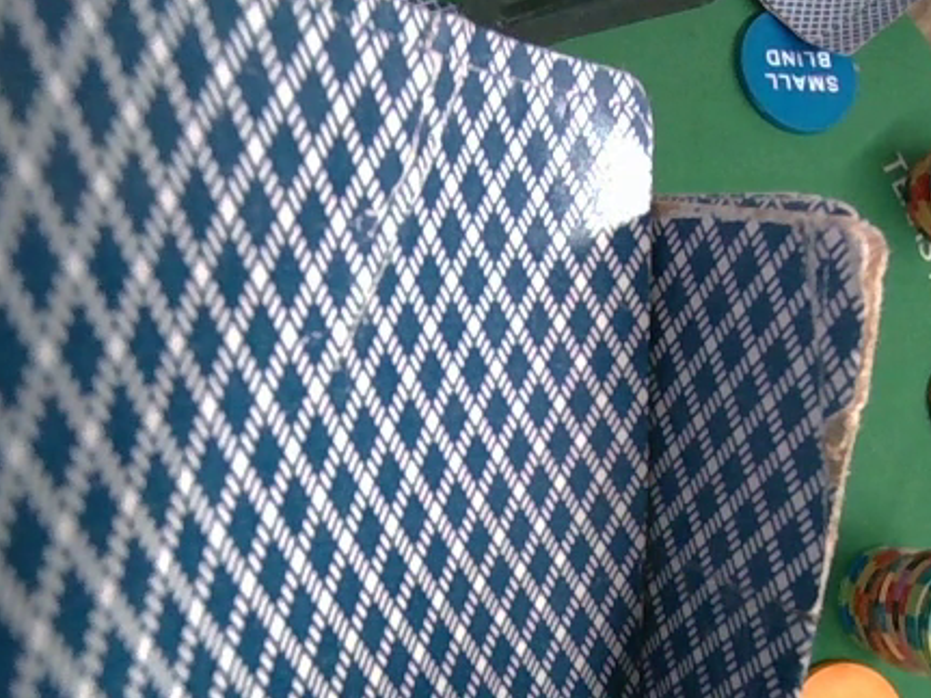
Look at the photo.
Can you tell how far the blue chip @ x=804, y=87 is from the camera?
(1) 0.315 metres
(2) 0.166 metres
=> (1)
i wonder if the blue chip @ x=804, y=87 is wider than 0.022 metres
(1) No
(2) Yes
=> (2)
